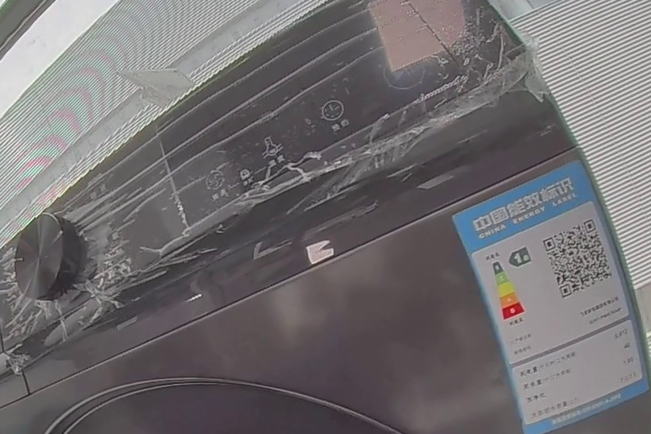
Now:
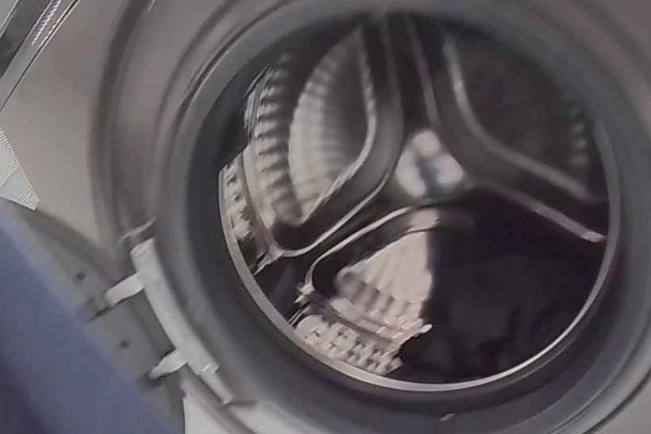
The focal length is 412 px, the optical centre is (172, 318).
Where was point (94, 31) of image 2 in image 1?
[21, 432]
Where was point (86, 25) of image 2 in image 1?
[14, 424]
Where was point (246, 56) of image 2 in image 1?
out of view
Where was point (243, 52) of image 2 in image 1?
out of view
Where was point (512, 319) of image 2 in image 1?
out of view
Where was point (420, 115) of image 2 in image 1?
out of view
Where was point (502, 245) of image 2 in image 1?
out of view
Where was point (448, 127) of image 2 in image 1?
out of view
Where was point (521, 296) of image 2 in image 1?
out of view
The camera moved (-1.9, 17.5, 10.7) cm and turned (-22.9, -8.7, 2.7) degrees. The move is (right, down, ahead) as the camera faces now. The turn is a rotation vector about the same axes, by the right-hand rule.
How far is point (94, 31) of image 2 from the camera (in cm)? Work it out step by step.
Same point in image 1: (21, 432)
Lens distortion: too large to triangulate
Estimated depth ≈ 26.8 cm
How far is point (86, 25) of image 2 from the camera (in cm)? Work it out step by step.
Same point in image 1: (14, 424)
Lens distortion: too large to triangulate
Estimated depth ≈ 26.9 cm
